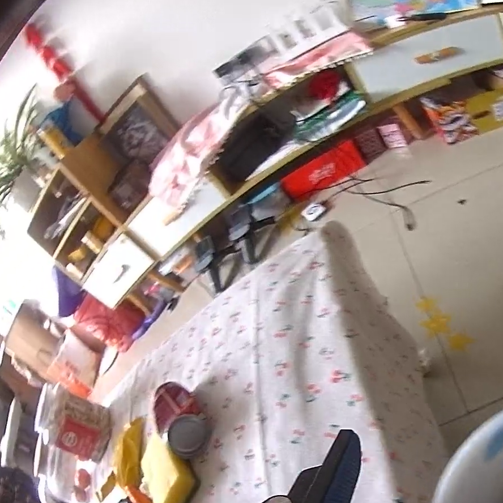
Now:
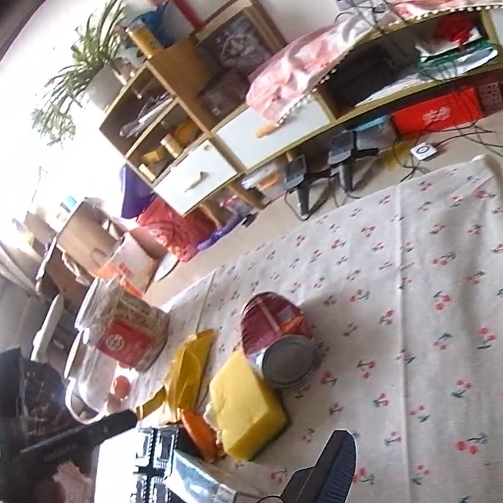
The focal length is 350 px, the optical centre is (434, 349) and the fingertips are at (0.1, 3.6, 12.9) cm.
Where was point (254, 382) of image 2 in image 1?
[167, 456]
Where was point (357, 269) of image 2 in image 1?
[229, 352]
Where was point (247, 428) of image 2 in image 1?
[167, 492]
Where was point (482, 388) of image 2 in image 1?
[311, 433]
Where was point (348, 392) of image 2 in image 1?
[230, 452]
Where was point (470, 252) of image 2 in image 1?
[302, 321]
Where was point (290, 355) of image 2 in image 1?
[188, 430]
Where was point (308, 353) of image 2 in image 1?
[200, 427]
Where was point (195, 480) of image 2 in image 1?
out of view
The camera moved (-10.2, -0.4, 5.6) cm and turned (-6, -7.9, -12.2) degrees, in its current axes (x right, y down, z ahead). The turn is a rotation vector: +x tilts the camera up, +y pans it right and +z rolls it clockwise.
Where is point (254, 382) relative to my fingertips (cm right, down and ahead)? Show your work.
Match in image 1: (167, 456)
Lens distortion: too large to triangulate
Depth by eye ~ 25.6 cm
Right of the camera ~ -14.6 cm
Down from the camera ~ 2.7 cm
Offset = (right, down, depth) - fingertips = (-14.6, 2.7, 25.6) - (0.1, 3.6, 12.9) = (-14.7, -0.9, 12.7) cm
Between the fingers? no
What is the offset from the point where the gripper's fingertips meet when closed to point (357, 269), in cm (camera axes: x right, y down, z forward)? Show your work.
Match in image 1: (229, 352)
Lens distortion: too large to triangulate
Depth by eye ~ 31.1 cm
Right of the camera ~ -7.1 cm
Down from the camera ~ -7.3 cm
Offset = (right, down, depth) - fingertips = (-7.1, -7.3, 31.1) - (0.1, 3.6, 12.9) = (-7.2, -10.9, 18.2) cm
Between the fingers? no
